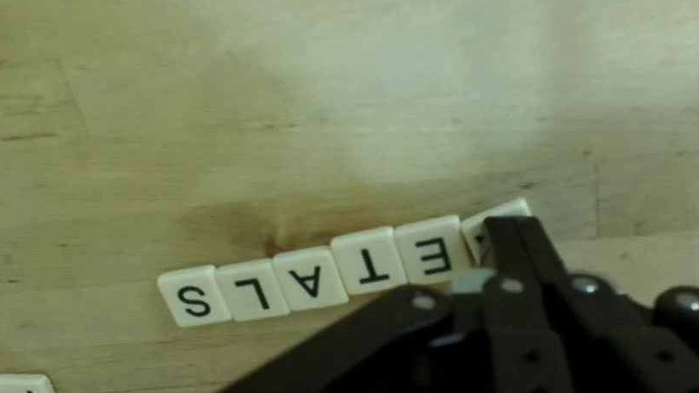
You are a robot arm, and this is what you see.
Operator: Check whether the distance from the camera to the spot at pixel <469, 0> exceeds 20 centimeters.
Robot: No.
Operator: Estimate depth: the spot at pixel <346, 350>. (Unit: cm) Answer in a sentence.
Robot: I'd say 10.6 centimeters.
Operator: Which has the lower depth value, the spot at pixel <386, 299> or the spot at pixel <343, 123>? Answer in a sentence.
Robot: The spot at pixel <386, 299> is nearer.
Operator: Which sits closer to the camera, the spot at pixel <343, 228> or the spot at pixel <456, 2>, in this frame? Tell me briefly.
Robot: Looks like the spot at pixel <456, 2>.
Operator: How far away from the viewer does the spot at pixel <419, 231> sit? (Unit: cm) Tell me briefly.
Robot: Somewhere near 17.4 centimeters.
